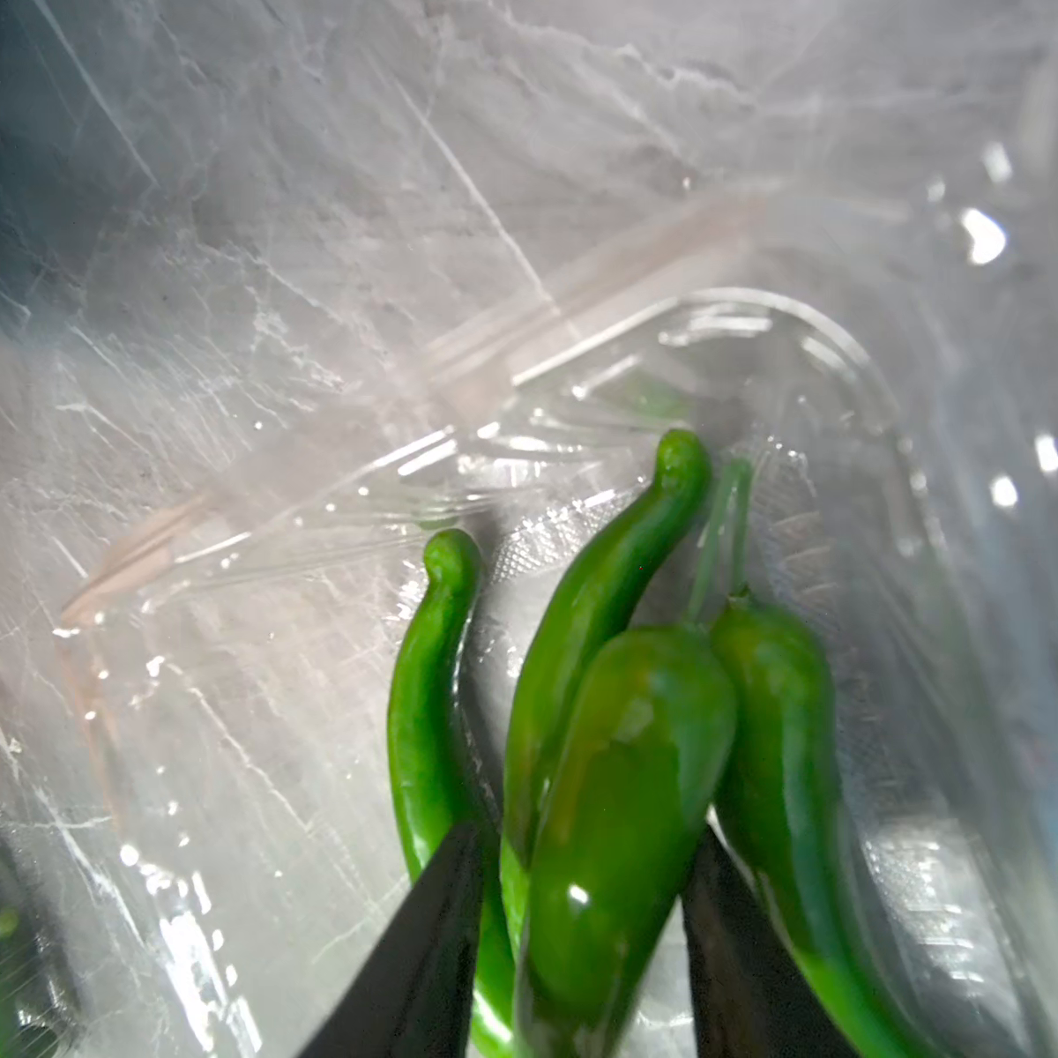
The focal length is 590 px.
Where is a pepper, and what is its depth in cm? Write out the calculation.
Location: (652, 721)
Endpoints: (559, 761), (709, 803)
Apparent span = √((709 − 559)² + (803 − 761)²) = 156 px
Real span ≈ 2.2 cm
Distance from the camera = focal length × real span / apparent span = 590 × 2.2 / 156 = 8.3 cm
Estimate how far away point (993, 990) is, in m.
0.105
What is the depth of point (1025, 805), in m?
0.099
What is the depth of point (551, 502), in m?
0.124
